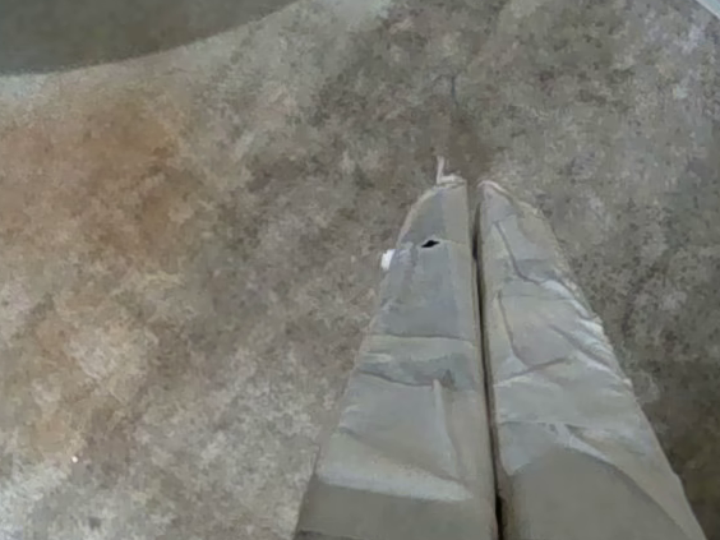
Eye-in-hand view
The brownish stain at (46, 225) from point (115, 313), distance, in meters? Roughly 0.085 m
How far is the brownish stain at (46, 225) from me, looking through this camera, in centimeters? Roughly 62.0 cm
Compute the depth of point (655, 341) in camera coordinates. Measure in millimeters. Roughly 584 mm
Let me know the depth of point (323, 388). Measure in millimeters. Roughly 593 mm
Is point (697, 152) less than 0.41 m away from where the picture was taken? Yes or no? No
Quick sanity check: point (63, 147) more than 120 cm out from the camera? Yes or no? No
